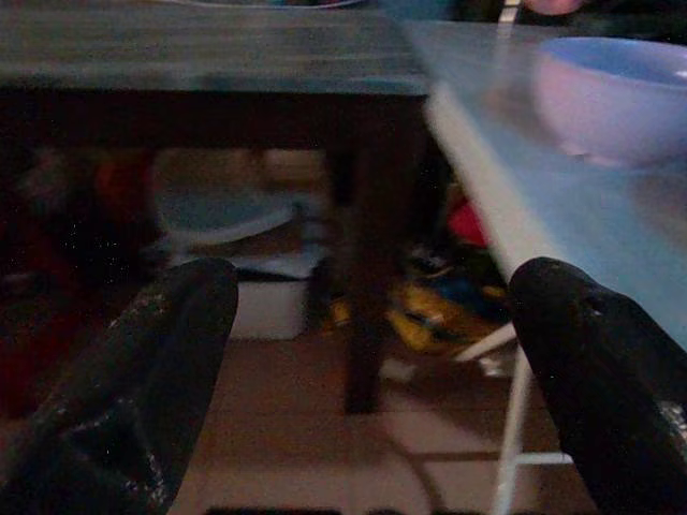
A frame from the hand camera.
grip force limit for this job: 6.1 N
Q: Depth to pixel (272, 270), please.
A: Roughly 34.3 inches from the viewpoint.
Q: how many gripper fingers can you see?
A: two fingers
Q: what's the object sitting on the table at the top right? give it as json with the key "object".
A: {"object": "bowl"}
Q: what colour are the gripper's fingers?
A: the gripper's fingers are black.
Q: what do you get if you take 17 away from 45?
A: it's 28
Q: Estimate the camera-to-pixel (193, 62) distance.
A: 17.7 inches.
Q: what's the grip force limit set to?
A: the grip force limit is 6.1 N.
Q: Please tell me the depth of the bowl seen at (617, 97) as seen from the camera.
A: The depth is 10.9 inches.
